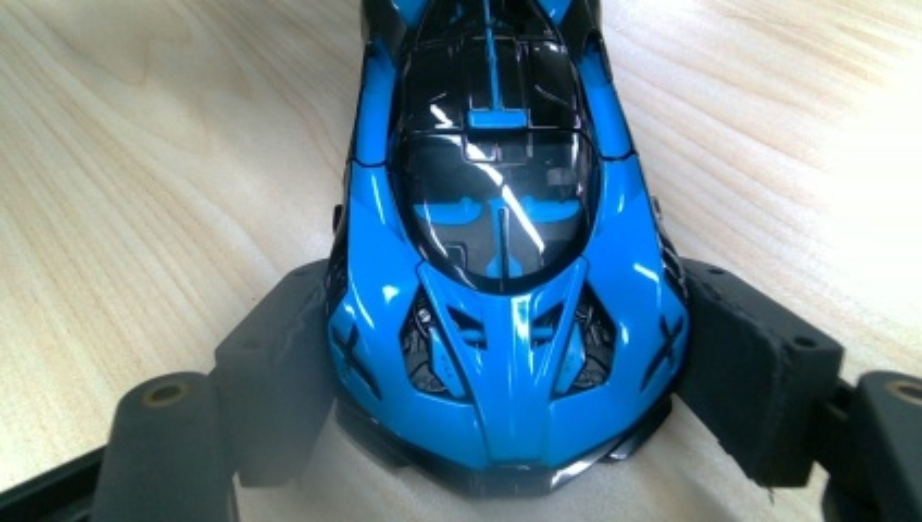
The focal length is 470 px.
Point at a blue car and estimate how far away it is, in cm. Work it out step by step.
Pixel: (507, 307)
Opposite edges: (333, 246), (670, 246)
Apparent span = 670 - 333 = 337 px
Actual span: about 5.9 cm
Distance = focal length * actual span / apparent span = 470 * 5.9 / 337 = 8.2 cm
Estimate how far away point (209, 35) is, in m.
0.16
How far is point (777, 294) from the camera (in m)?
0.11
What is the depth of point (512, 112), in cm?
8.4
